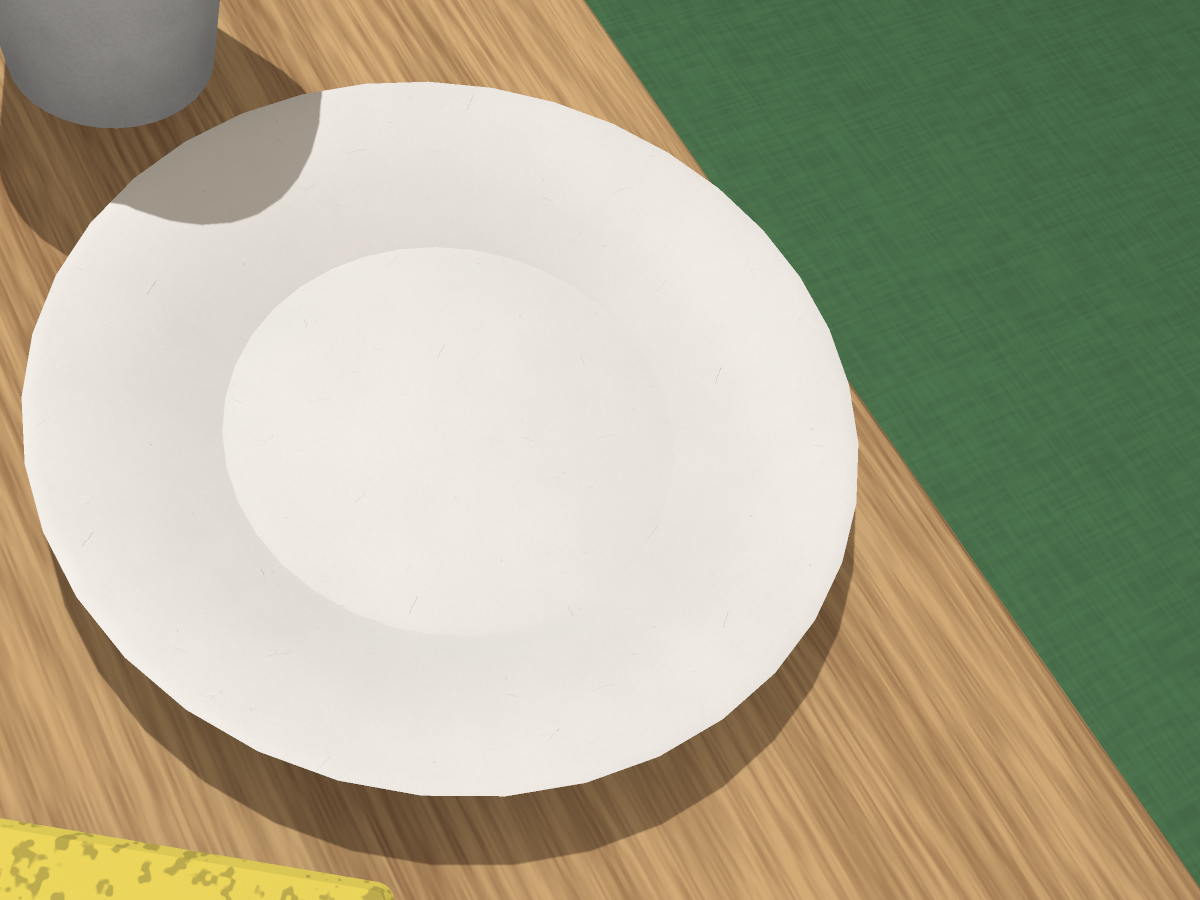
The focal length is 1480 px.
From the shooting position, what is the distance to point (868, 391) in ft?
4.327

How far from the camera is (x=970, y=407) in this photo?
1332mm

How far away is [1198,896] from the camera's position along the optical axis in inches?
12.02

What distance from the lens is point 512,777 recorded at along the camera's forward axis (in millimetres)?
271

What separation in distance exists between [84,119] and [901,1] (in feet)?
4.533

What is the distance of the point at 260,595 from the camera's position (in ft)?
0.954

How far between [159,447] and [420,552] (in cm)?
5.7

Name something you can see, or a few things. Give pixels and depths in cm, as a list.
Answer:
- plate [440, 439]: 32.1 cm

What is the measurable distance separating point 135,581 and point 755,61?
1317 millimetres

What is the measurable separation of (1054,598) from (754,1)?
70.2cm

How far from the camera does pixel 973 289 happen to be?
1404 millimetres

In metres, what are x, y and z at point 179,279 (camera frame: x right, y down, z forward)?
(-0.091, -0.037, 0.320)

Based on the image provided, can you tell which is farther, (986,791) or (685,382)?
(685,382)

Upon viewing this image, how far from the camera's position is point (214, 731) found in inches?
11.18

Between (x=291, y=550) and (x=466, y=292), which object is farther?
(x=466, y=292)

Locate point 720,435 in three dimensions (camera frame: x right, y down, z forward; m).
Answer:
(0.027, -0.003, 0.330)

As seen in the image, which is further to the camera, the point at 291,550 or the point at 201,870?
the point at 291,550

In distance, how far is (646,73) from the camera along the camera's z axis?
146.5cm
